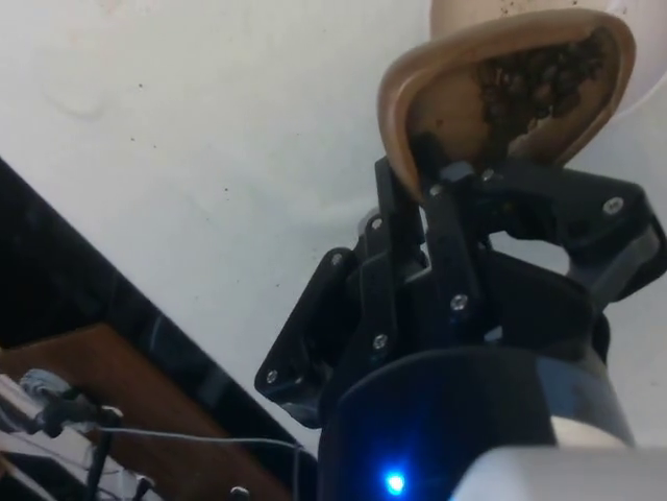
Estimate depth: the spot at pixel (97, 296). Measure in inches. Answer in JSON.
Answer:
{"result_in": 38.6}
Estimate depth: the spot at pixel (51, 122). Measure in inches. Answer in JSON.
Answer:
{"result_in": 22.1}
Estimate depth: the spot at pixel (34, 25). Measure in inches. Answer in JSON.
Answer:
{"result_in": 19.3}
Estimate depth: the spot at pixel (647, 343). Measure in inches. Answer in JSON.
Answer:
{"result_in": 19.3}
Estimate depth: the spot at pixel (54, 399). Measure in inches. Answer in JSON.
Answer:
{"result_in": 41.8}
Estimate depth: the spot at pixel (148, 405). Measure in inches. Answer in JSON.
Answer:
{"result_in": 39.4}
